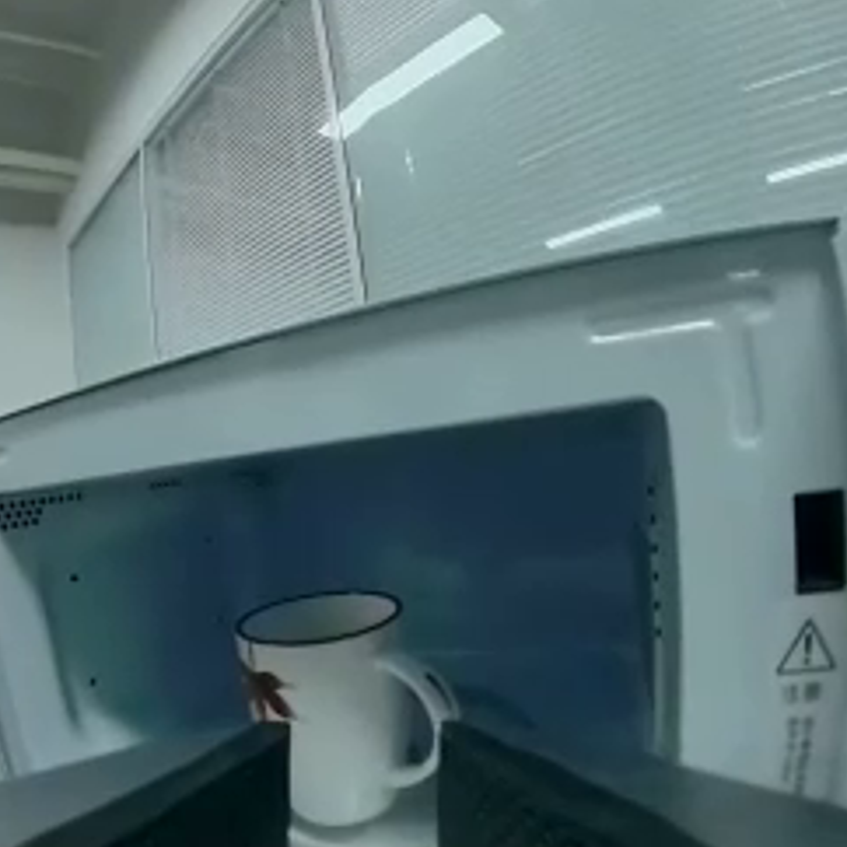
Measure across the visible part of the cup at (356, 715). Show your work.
Actual span ≈ 10.3 cm
Endpoints: (307, 595), (390, 796)
Apparent span = √((390 - 307)² + (796 - 595)²) = 217 px
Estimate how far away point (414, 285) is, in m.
1.043
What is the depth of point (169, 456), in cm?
16.6
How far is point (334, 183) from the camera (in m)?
1.182
